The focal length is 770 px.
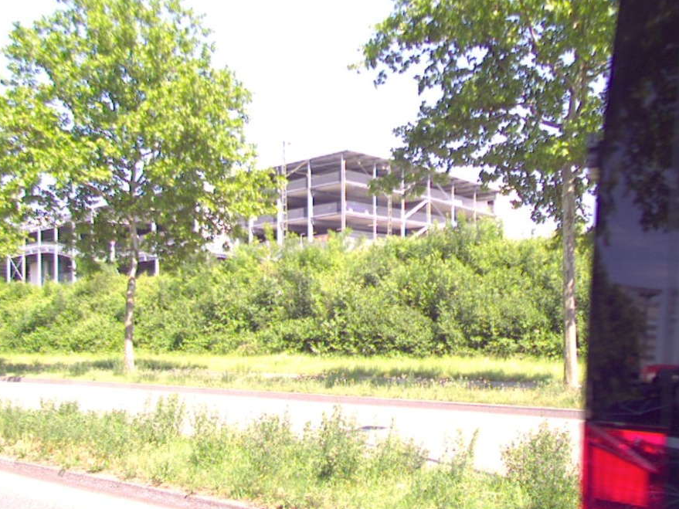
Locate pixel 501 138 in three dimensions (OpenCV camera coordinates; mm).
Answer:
(362, -249, 1745)

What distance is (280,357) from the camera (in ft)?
110

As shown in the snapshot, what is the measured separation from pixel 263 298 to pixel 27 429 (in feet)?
97.7

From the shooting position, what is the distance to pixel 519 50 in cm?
176

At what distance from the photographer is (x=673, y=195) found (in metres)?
1.41

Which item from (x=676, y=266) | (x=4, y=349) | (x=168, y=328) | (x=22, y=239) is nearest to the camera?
(x=676, y=266)

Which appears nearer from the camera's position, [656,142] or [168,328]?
[656,142]

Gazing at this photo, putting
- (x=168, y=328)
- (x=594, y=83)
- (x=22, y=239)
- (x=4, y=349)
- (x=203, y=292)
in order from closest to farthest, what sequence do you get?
(x=594, y=83)
(x=22, y=239)
(x=168, y=328)
(x=203, y=292)
(x=4, y=349)

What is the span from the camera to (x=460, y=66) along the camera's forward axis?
1854 mm

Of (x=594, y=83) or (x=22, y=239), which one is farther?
(x=22, y=239)

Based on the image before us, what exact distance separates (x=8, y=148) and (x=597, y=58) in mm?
25127

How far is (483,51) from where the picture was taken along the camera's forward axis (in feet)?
6.01

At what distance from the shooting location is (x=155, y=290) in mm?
52378

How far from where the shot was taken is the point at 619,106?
5.15 ft

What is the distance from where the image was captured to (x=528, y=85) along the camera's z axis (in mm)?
1742

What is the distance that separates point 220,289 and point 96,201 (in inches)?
563

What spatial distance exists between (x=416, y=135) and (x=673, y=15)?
72 cm

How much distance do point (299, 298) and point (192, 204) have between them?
12244 mm

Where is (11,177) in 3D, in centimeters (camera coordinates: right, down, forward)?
(-1056, -235, 2516)

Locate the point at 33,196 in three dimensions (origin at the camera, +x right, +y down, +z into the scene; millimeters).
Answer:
(-10520, -1876, 26834)

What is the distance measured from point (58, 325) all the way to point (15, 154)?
2755 centimetres

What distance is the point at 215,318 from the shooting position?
132 ft

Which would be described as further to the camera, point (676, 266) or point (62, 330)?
point (62, 330)
